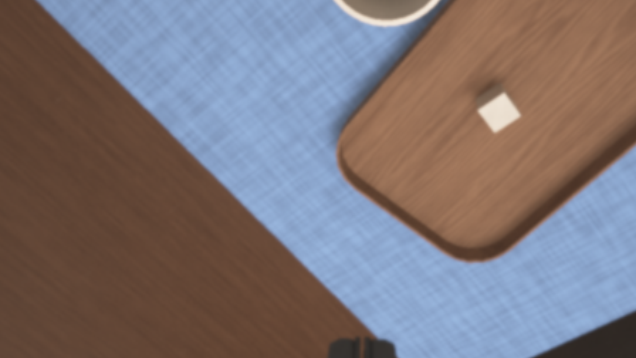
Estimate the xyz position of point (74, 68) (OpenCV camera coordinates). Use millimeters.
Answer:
(-545, -248, 1331)

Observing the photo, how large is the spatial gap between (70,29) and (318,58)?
19.9 cm

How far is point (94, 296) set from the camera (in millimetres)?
1680

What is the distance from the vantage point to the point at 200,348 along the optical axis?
1727mm

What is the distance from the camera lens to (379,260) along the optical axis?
0.54 meters

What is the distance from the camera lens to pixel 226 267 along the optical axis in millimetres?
1556

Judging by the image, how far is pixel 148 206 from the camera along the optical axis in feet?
4.90

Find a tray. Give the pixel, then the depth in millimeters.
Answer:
(557,67), 417 millimeters

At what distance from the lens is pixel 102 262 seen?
63.40 inches

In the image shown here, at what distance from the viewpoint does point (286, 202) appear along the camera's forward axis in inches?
20.46

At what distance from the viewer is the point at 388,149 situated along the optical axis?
47.4 cm

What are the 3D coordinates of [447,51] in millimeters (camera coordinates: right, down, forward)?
(100, -97, 425)

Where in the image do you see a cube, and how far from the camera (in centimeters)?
(497, 107), 41.6 centimeters

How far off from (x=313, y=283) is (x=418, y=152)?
43.87 inches
